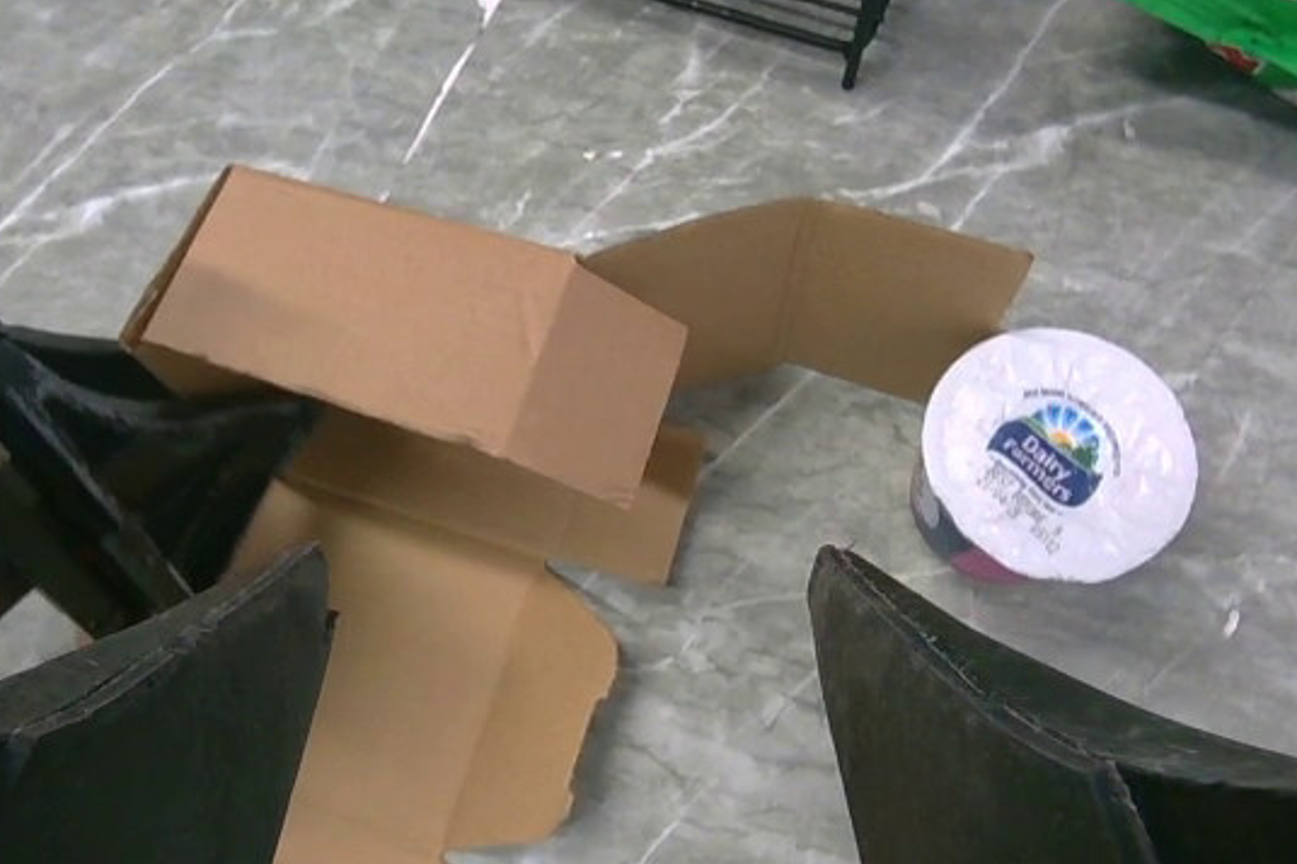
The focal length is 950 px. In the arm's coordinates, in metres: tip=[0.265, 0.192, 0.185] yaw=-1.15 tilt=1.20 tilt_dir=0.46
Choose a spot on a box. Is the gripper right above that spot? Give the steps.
Box: at (494, 371)
Where the gripper would land: (646, 675)
Gap right in the picture ≈ -0.031 m
Gap up in the picture ≈ 0.068 m
Picture right, in the arm's axes = (cos(yaw), sin(yaw)) = (cos(-1.15), sin(-1.15)) = (0.408, -0.913)
Picture up, in the arm's axes = (-sin(yaw), cos(yaw)) = (0.913, 0.408)
Move = gap right × picture right + gap up × picture up = -0.031 × (0.408, -0.913) + 0.068 × (0.913, 0.408) = (0.049, 0.056) m
Goal = tip + move = (0.265, 0.192) + (0.049, 0.056) = (0.314, 0.248) m
Distance to move = √(0.049² + 0.056²) = 0.074 m
Lined up (within 0.02 m)? 0.074 ≥ 0.02, so no
